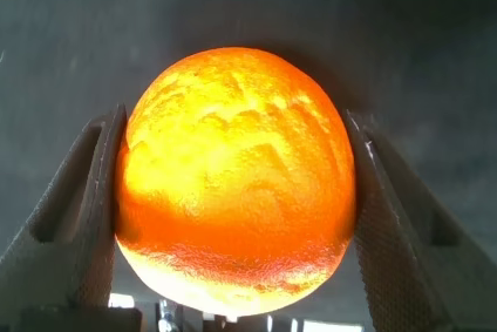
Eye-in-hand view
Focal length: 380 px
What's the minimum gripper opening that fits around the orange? approximately 6.1 cm
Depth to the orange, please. approximately 8.7 cm
